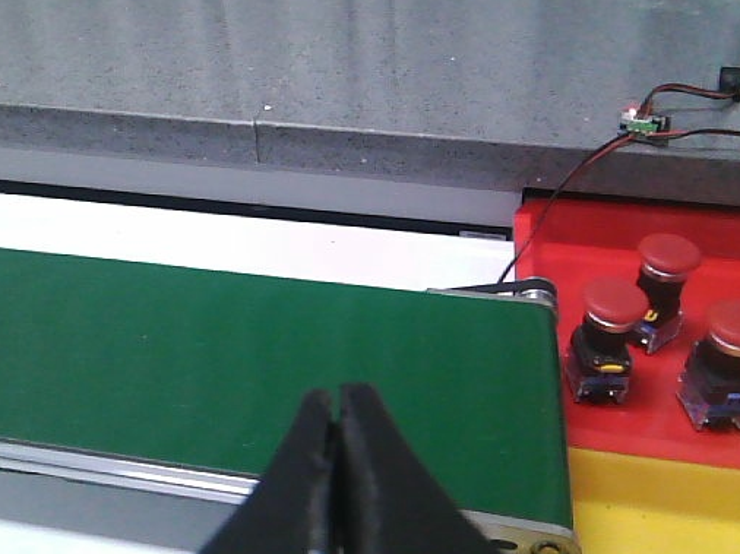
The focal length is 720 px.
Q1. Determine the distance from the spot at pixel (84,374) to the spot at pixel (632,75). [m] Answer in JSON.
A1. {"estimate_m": 0.528}

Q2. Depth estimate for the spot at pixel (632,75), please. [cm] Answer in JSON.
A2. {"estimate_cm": 65.7}

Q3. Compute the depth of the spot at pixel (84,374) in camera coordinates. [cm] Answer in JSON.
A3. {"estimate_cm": 39.1}

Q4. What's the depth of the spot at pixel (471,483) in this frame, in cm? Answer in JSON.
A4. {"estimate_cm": 34.3}

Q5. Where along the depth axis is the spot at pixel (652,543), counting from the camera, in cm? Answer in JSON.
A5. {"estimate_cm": 39.7}

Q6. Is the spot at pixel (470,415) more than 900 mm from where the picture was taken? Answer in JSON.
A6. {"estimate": false}

